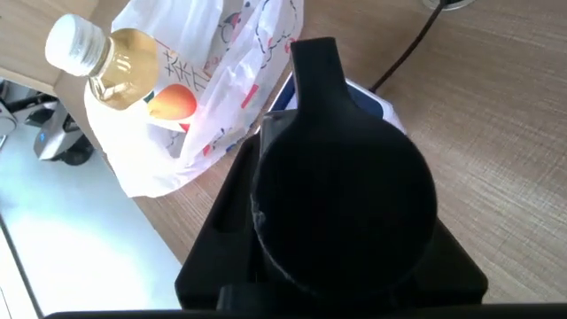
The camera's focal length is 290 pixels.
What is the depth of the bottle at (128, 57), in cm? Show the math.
Real span ~ 6.8 cm
Edge pixels: (105, 104), (142, 31)
Span in the image = sqrt((142 - 105)**2 + (104 - 31)**2) = 82 px
Distance from the camera = focal length * real span / span in the image = 290 * 6.8 / 82 = 24.0 cm
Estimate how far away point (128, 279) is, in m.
1.332
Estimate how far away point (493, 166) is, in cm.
21.3
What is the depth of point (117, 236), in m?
1.429
